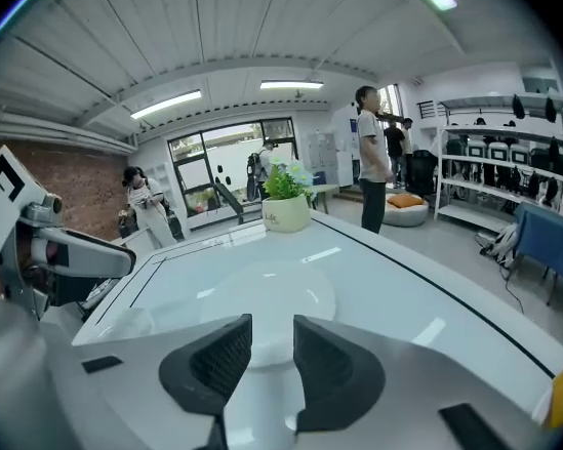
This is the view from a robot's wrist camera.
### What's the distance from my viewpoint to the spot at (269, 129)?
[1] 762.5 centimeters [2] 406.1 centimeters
2

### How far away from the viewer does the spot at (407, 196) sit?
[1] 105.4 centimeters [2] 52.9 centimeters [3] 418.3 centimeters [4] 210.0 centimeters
4

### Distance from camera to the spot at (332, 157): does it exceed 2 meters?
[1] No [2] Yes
2

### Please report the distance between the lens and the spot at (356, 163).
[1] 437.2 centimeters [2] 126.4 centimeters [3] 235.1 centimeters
1

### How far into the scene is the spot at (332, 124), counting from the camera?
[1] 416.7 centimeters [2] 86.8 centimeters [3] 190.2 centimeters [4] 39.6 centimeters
1

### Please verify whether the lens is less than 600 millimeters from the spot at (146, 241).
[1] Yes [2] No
2

